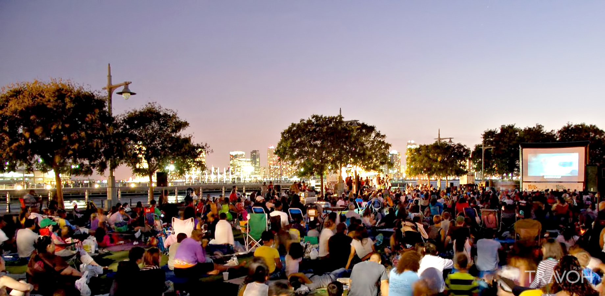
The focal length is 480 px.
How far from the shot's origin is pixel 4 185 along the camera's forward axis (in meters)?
45.7

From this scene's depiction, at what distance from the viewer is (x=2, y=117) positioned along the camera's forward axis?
17.8 m

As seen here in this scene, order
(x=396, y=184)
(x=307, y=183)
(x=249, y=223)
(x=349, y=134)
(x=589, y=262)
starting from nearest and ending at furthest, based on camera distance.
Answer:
(x=589, y=262) < (x=249, y=223) < (x=349, y=134) < (x=307, y=183) < (x=396, y=184)

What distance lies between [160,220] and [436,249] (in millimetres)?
10387

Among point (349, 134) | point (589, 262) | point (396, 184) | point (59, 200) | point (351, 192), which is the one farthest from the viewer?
point (396, 184)

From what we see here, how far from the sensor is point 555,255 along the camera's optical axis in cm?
661

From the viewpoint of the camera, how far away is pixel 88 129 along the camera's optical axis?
1934 cm

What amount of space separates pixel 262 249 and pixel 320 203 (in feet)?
44.9

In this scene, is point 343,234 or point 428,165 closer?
point 343,234

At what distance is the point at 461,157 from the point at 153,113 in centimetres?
3620

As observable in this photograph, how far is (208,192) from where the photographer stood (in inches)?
2854

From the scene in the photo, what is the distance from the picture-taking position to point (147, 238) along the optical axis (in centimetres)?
1362

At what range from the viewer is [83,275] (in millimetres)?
7770

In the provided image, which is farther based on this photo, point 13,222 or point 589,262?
point 13,222

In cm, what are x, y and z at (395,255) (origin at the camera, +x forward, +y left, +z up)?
(873, -167, -193)

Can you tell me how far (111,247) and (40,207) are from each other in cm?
884

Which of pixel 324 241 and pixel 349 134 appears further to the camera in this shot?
pixel 349 134

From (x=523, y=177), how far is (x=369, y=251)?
2848 centimetres

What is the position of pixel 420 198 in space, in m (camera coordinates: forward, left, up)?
(20.33, -4.97, -2.11)

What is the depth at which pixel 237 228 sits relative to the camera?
16.6 meters

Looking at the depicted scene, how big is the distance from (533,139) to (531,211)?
34.2 metres

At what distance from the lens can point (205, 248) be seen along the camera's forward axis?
1103 centimetres

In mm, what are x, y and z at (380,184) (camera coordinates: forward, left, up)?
(33562, -5393, -2520)
